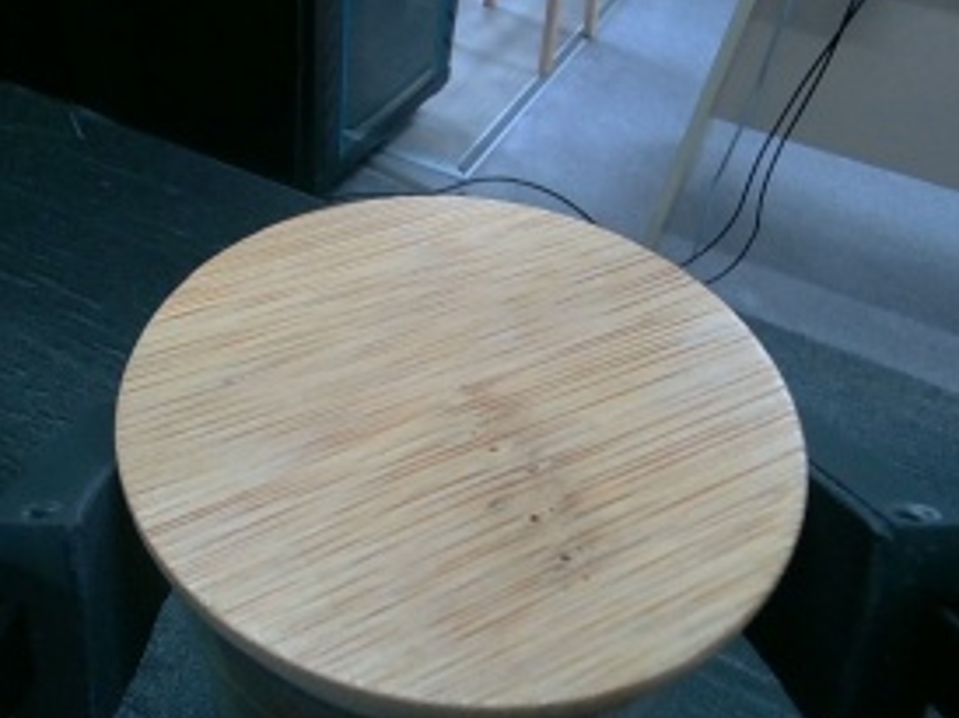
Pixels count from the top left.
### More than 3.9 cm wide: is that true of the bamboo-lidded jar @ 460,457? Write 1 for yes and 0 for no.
1

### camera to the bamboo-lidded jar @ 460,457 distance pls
7.1 cm

